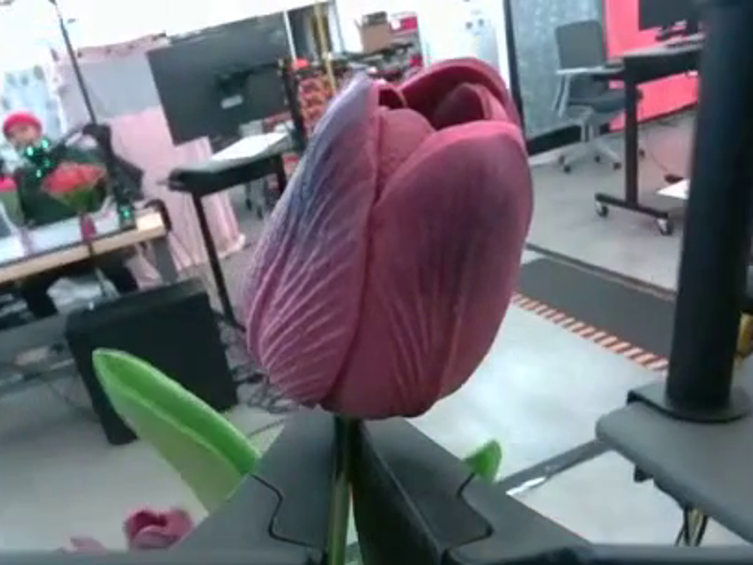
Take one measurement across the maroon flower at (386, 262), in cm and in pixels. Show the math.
Real span ≈ 5.8 cm
Edge pixels: (337, 412), (454, 59)
Span in the image = √((454 − 337)² + (412 − 59)²) = 372 px
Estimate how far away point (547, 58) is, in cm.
508.3
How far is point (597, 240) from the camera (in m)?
3.765
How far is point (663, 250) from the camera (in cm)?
347.7
